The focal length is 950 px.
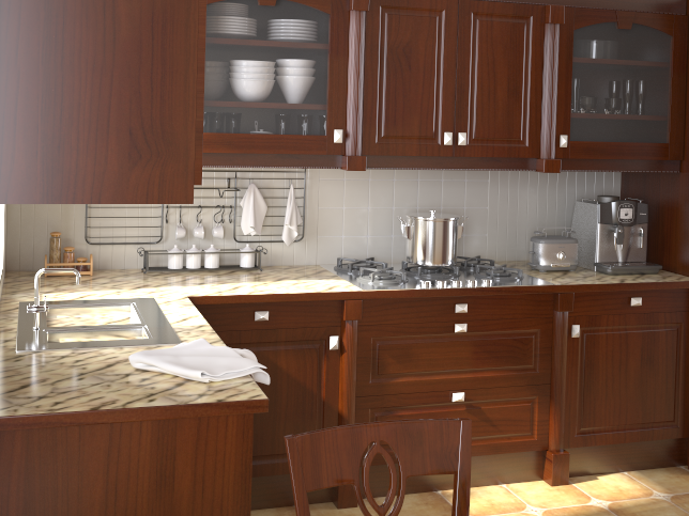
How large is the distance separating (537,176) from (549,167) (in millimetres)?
563

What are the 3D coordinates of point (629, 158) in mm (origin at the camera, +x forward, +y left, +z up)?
(4014, -1216, 423)

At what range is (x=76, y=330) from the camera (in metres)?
2.80

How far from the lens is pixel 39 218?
3.75m

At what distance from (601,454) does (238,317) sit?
1.68 m

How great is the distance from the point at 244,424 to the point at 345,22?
6.08 feet

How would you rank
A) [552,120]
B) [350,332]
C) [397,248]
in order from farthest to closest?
[397,248] → [552,120] → [350,332]

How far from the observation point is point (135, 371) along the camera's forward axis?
2.40 m

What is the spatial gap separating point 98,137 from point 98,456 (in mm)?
692

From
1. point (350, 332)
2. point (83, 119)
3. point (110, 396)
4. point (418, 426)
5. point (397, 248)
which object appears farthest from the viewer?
point (397, 248)

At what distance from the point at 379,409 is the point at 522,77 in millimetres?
1440

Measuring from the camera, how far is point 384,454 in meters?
1.66

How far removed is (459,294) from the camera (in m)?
3.68

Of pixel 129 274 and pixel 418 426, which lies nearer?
pixel 418 426

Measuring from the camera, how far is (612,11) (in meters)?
3.89

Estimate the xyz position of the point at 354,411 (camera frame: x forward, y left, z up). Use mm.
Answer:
(3643, -38, -571)

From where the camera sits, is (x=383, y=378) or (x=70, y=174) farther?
(x=383, y=378)

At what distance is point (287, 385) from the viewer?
3.56 meters

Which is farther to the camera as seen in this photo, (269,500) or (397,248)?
(397,248)

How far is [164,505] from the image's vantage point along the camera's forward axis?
7.14 ft

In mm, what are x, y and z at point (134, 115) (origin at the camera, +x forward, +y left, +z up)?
(2039, 459, 309)

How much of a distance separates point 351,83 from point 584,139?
107 centimetres

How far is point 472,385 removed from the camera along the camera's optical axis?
3800 mm
